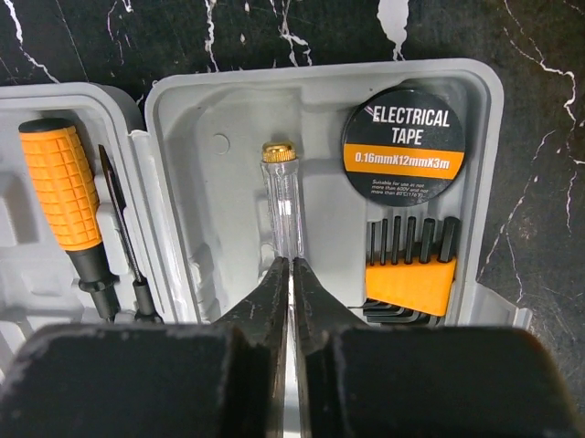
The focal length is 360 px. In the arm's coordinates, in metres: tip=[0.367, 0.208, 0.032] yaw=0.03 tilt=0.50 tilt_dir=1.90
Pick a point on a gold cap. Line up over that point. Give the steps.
Gold cap: at (275, 151)
Where the gripper would land: (300, 245)
Offset right in the image ≈ -0.007 m
Offset up in the image ≈ 0.048 m
Image right, in the arm's axes = (cos(yaw), sin(yaw)) = (cos(0.03), sin(0.03)) = (1.000, 0.030)
Image up, in the arm's axes = (-sin(yaw), cos(yaw)) = (-0.030, 1.000)
Move = offset right × image right + offset up × image up = -0.007 × (1.000, 0.030) + 0.048 × (-0.030, 1.000) = (-0.008, 0.048) m
New position = tip + move = (0.367, 0.208) + (-0.008, 0.048) = (0.359, 0.256) m
Distance to move = √((-0.008)² + 0.048²) = 0.049 m
Already lined up (within 0.02 m)? 0.049 ≥ 0.02, so no
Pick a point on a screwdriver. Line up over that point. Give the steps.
Screwdriver: at (56, 159)
Where the gripper would land: (300, 245)
Offset right in the image ≈ -0.094 m
Offset up in the image ≈ 0.045 m
Image right, in the arm's axes = (cos(yaw), sin(yaw)) = (cos(0.03), sin(0.03)) = (1.000, 0.030)
Image up, in the arm's axes = (-sin(yaw), cos(yaw)) = (-0.030, 1.000)
Move = offset right × image right + offset up × image up = -0.094 × (1.000, 0.030) + 0.045 × (-0.030, 1.000) = (-0.095, 0.042) m
New position = tip + move = (0.367, 0.208) + (-0.095, 0.042) = (0.272, 0.250) m
Distance to move = √((-0.095)² + 0.042²) = 0.104 m
Already lined up (within 0.02 m)? 0.104 ≥ 0.02, so no
